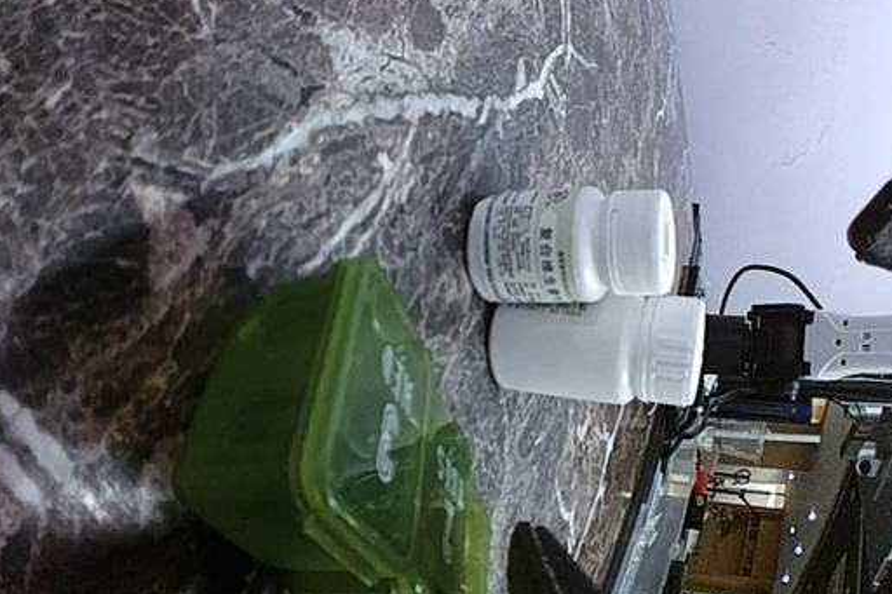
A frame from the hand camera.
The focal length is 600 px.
Which is closer to the tips of the gripper's fingers, the pill organizer near (333, 455) or the plain bottle near (586, 351)?
Answer: The pill organizer.
For the labelled bottle near (542, 244) to end up at the pill organizer near (333, 455), does it shift right or left?
Answer: Left.
Would a robot that picked up the labelled bottle near (542, 244) and carried it to the pill organizer near (333, 455) need to move it farther from the camera or closer to the camera?
Answer: Closer.
When the labelled bottle near (542, 244) is moved to the pill organizer near (333, 455), is the motion up or down in the image?
Answer: Down.
